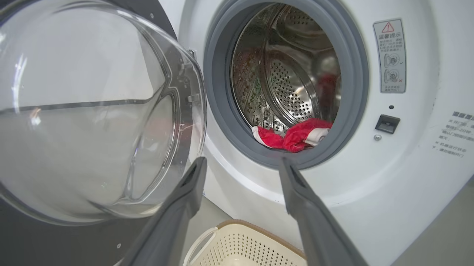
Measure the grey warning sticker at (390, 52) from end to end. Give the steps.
True size ≈ 8.3 cm
Opposite edges: (387, 20), (395, 92)
Apparent size = √((395 − 387)² + (92 − 20)²) = 72 px
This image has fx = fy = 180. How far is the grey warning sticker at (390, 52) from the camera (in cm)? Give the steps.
Distance from the camera = focal length × true size ÷ apparent size = 180 × 8.3 ÷ 72 = 20.8 cm
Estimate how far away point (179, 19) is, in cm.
39.3
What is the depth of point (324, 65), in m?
0.585
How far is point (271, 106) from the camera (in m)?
0.783
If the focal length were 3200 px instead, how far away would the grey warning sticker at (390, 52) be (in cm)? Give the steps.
Distance from the camera = focal length × true size ÷ apparent size = 3200 × 8.3 ÷ 72 = 368.9 cm
